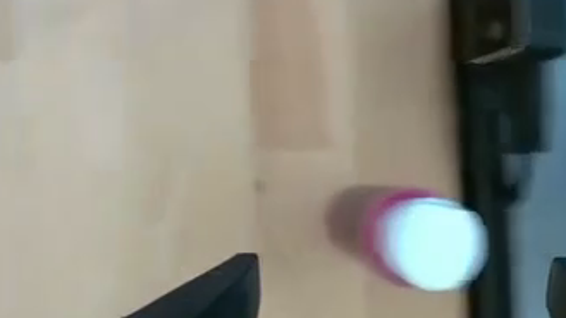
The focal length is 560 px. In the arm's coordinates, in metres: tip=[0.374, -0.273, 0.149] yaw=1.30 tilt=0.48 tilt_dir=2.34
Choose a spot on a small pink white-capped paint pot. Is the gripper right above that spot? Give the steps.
Small pink white-capped paint pot: at (401, 227)
Where the gripper would land: (291, 244)
Gap right in the image ≈ 0.018 m
Gap up in the image ≈ 0.009 m
Image right, in the arm's axes = (cos(yaw), sin(yaw)) = (cos(1.30), sin(1.30)) = (0.267, 0.964)
Image up, in the arm's axes = (-sin(yaw), cos(yaw)) = (-0.964, 0.267)
Move = gap right · image right + gap up · image up = 0.018 · (0.267, 0.964) + 0.009 · (-0.964, 0.267) = (-0.004, 0.020) m
New position = tip + move = (0.374, -0.273) + (-0.004, 0.020) = (0.370, -0.253) m
Length of the move = √((-0.004)² + 0.020²) = 0.02040 m
Lined up (within 0.02 m)? 0.02040 ≥ 0.02, so no
